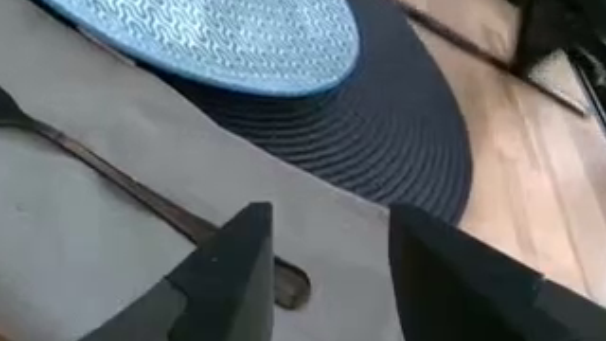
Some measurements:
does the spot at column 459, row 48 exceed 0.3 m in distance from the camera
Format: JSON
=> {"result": true}
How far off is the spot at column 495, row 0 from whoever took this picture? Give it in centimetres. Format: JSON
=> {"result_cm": 63.2}
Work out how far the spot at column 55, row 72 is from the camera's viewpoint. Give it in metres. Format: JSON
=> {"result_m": 0.214}
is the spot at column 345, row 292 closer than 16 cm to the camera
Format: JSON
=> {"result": false}
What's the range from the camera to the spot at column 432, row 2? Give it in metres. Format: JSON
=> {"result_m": 0.527}
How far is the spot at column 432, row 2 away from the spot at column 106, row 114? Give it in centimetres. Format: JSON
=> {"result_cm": 38.2}
